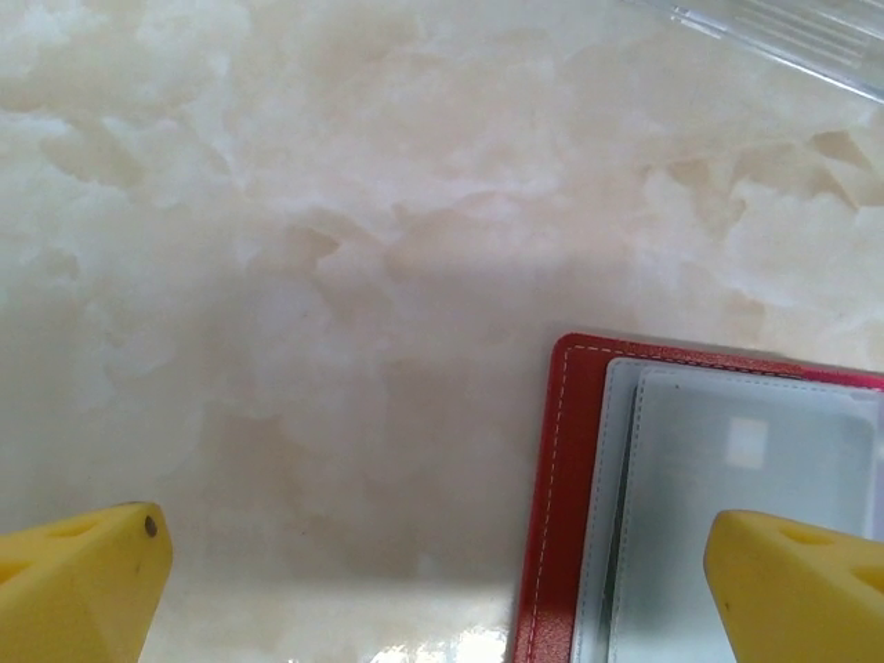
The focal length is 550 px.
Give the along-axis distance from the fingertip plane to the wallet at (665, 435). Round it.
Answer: ~3cm
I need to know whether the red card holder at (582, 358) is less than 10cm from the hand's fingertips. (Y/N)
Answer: Y
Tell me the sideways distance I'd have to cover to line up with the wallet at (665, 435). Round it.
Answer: right by 5cm
